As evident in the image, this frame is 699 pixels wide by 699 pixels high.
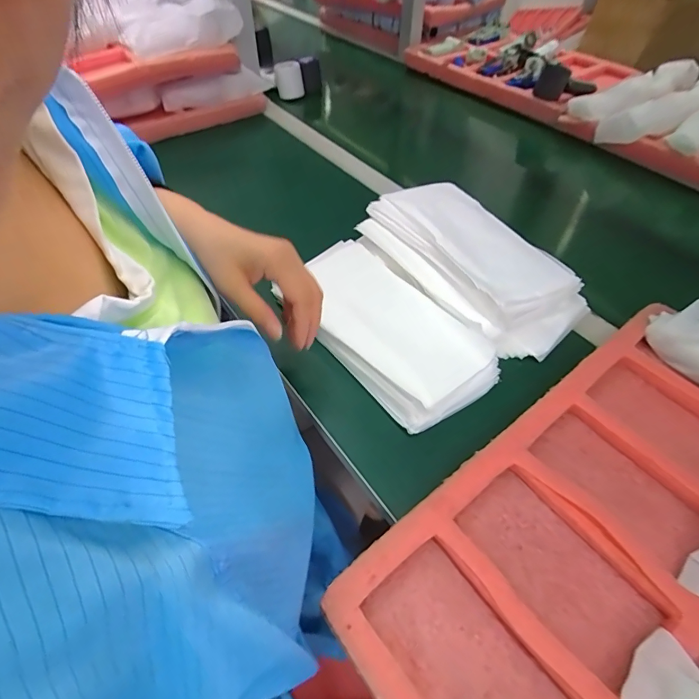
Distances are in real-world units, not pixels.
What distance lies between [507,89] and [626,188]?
0.30 meters

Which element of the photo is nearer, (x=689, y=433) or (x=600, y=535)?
(x=600, y=535)

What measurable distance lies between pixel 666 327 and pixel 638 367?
56 millimetres

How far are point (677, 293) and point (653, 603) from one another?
587mm

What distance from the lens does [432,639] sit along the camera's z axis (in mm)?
279

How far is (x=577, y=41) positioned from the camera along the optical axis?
1.73 meters

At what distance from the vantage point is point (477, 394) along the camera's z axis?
41.3 cm

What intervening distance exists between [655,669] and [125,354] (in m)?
0.34

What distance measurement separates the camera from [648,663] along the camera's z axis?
0.26m

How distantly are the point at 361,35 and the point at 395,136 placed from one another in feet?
0.85

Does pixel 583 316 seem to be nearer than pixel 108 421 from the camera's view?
No

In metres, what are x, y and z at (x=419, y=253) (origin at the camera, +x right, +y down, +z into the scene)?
(0.082, -0.113, 0.495)

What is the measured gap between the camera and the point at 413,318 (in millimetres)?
453

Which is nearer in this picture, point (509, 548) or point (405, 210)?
point (509, 548)

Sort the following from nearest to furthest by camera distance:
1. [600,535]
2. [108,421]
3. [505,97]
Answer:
[108,421]
[600,535]
[505,97]

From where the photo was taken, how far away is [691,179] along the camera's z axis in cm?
70.6

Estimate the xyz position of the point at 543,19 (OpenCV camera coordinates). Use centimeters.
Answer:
(85.6, -145.7, 186.1)

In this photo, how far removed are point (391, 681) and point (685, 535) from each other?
0.807ft

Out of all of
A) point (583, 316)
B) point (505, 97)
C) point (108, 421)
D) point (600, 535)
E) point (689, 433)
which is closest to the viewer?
point (108, 421)

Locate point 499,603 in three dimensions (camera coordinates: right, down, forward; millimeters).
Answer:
(100, 169, 281)

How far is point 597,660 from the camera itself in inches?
10.44

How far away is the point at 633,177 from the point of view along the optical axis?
2.457ft

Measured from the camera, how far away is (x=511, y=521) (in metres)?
0.33
